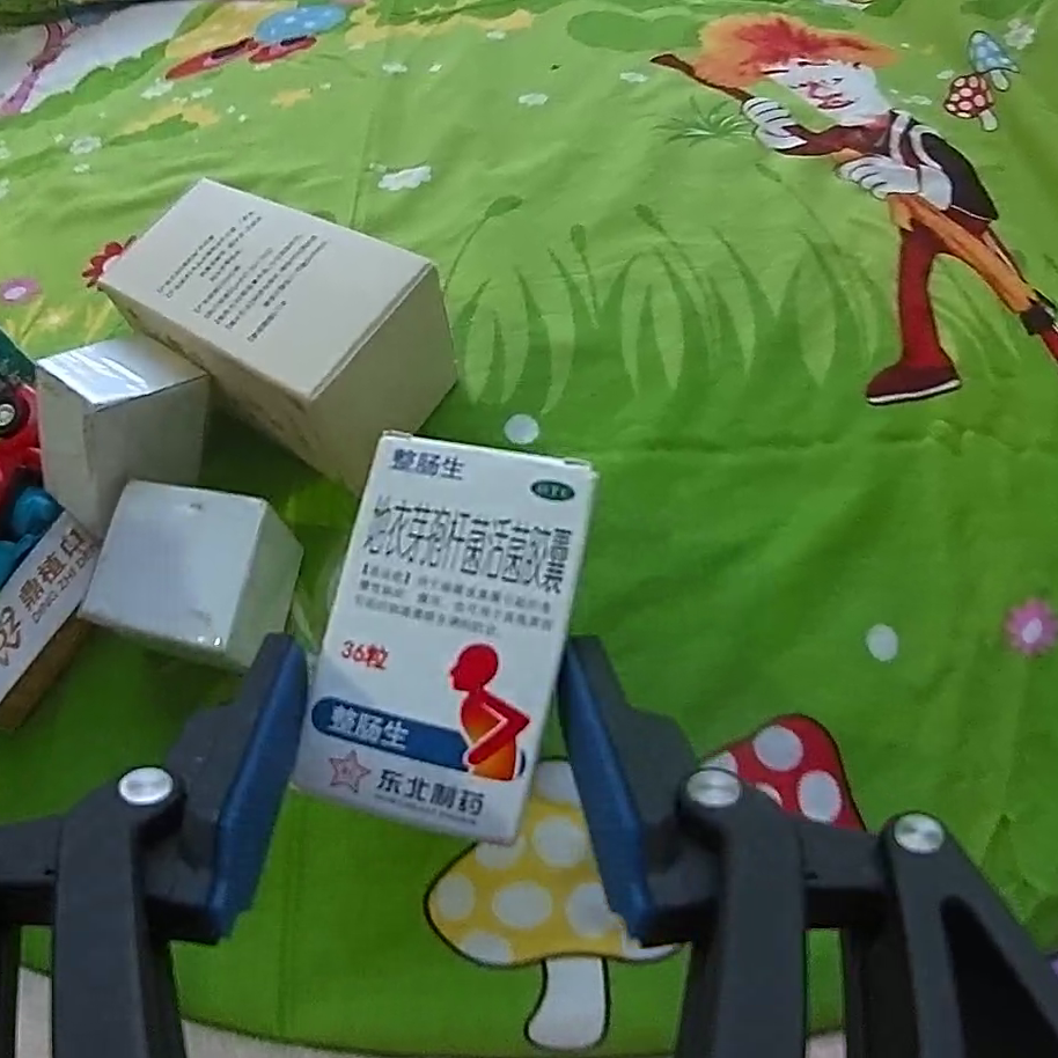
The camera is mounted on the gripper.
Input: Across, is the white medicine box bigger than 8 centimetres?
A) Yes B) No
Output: B) No
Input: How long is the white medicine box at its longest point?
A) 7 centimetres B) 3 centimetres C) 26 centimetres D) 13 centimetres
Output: A) 7 centimetres
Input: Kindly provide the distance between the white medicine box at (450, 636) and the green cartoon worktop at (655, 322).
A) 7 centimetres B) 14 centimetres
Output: B) 14 centimetres
